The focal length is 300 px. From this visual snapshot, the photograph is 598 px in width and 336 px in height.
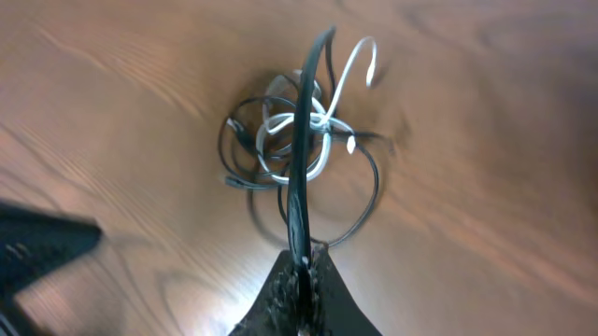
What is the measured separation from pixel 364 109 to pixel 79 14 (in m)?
0.634

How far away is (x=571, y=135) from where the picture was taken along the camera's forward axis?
1.029 ft

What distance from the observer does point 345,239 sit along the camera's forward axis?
35.0cm

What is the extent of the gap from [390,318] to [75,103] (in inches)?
24.39

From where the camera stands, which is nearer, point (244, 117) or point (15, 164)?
point (244, 117)

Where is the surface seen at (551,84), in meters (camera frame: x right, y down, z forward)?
(0.283, -0.091, 0.332)

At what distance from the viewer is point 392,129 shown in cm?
37.0

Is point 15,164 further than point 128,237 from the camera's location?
Yes

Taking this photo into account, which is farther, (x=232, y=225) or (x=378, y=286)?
(x=232, y=225)

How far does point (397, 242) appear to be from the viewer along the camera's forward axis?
33.4cm

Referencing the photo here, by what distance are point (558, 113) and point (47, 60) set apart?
2.803ft

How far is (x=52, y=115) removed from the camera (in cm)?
55.7

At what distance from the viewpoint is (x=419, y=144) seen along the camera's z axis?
14.01 inches

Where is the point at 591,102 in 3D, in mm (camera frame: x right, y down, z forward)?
(312, -68, 317)

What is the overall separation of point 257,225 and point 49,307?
0.346 m

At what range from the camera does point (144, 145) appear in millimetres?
475

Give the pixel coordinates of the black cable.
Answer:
[299, 140]

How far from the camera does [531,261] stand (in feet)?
0.967
